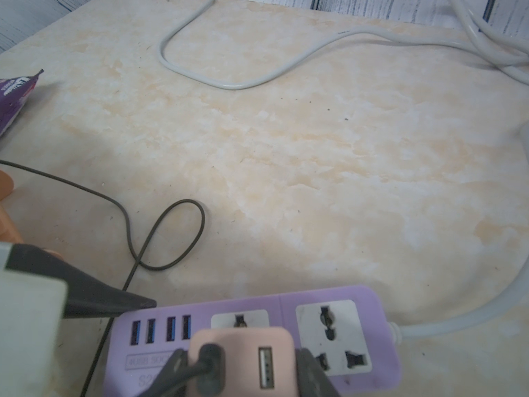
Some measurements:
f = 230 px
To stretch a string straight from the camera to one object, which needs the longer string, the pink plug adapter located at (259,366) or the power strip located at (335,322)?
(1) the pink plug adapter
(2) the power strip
2
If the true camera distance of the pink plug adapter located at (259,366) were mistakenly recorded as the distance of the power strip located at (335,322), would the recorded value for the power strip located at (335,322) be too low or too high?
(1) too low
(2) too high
1
